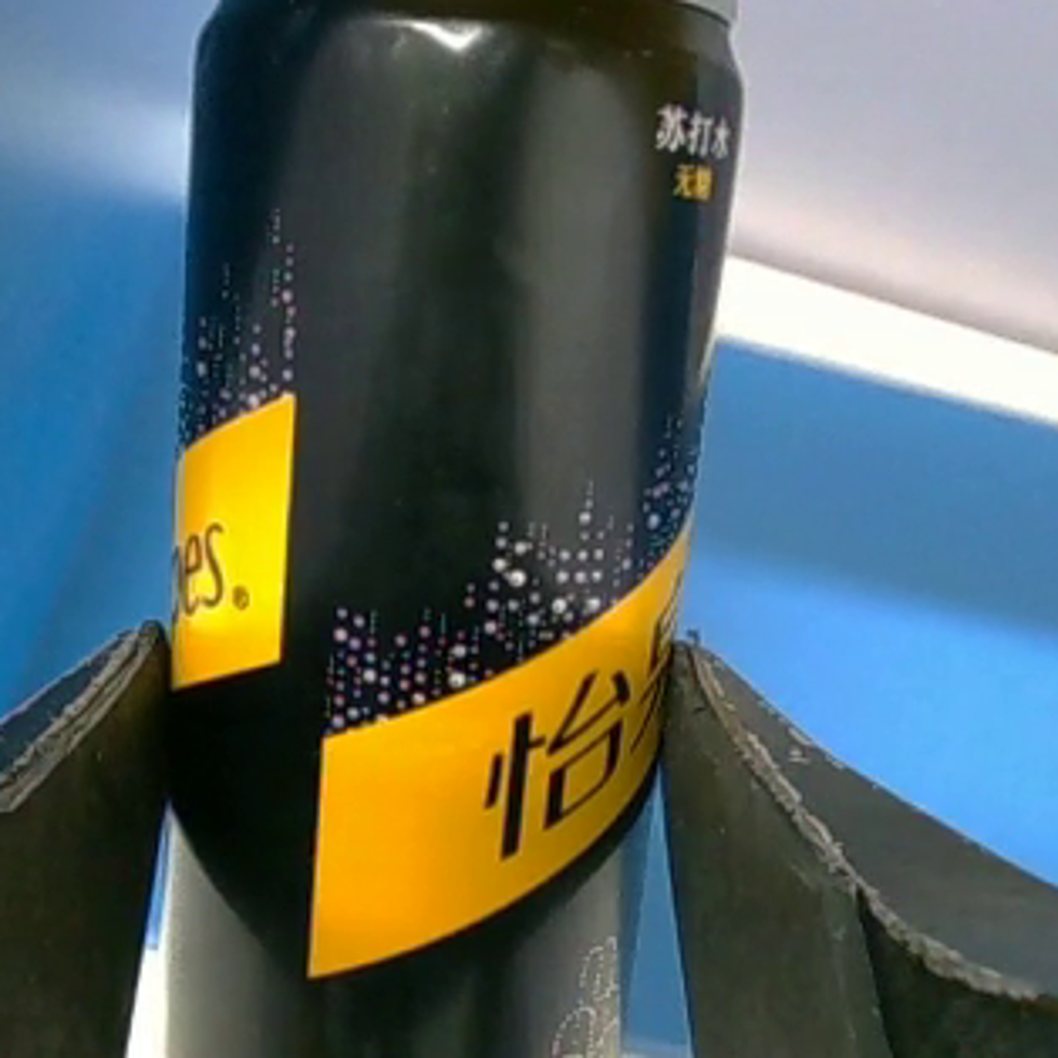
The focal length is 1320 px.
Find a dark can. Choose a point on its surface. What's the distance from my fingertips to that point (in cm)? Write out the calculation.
Where the fingertips would meet: at (424, 671), depth ~ 14.9 cm
Dark can: at (463, 160), depth ~ 11.1 cm
Ahead = object depth - fingertip depth = 11.1 - 14.9 = -3.8 cm
Right of the fingertips ~ 0.5 cm
Down from the fingertips ~ -4.7 cm
Total distance = sqrt(ahead**2 + right**2 + down**2) = sqrt((-3.8)**2 + 0.5**2 + (-4.7)**2) = 6.1 cm
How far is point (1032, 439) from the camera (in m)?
0.389
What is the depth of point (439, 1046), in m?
0.131
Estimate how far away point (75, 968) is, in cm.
10.3
